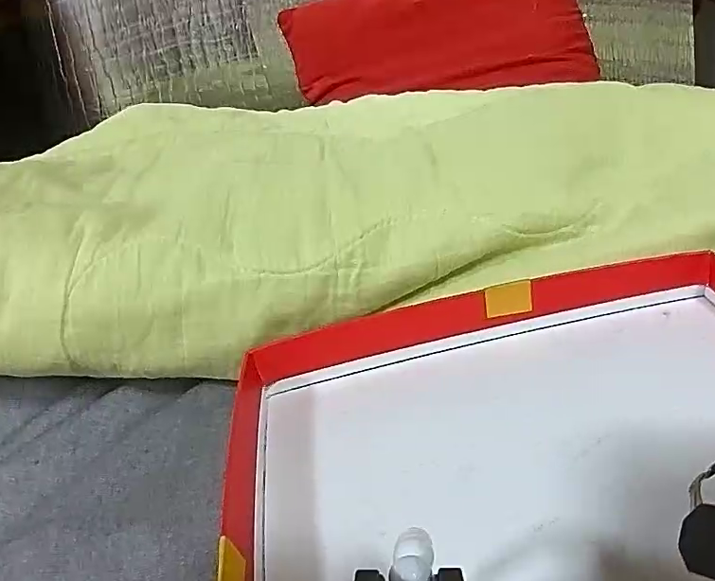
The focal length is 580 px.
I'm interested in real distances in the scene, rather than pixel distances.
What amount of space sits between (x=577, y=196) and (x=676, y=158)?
90mm

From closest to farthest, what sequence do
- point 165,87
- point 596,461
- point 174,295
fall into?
point 596,461 < point 174,295 < point 165,87

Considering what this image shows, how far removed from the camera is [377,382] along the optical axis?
285mm

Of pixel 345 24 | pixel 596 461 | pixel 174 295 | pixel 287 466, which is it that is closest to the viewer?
pixel 596 461

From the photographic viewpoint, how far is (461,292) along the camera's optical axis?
0.311 meters

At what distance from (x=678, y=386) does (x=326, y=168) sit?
22.7 cm

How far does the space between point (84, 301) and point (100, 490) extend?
0.099 meters

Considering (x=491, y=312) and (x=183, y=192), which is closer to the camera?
(x=491, y=312)

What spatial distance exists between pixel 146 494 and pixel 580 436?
201mm

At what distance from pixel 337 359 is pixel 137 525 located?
0.129m

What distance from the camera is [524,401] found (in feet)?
0.818

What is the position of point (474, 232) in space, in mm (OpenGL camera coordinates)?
(62, 33, -308)

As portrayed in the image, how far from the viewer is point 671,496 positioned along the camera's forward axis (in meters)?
0.183

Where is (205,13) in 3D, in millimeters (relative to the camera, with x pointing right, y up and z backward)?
(-230, 435, -801)

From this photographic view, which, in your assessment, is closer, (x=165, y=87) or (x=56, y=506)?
(x=56, y=506)

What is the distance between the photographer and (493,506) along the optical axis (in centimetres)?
20.1

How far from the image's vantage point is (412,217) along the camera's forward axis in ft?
1.020

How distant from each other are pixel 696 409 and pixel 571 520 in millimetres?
88

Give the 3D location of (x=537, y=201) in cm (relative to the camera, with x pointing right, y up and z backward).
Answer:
(9.9, 5.4, -31.5)

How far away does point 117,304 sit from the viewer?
28.7 cm

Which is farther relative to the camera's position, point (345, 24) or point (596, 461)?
point (345, 24)

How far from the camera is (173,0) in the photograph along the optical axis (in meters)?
0.786

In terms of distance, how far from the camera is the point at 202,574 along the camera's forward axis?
20.5 centimetres
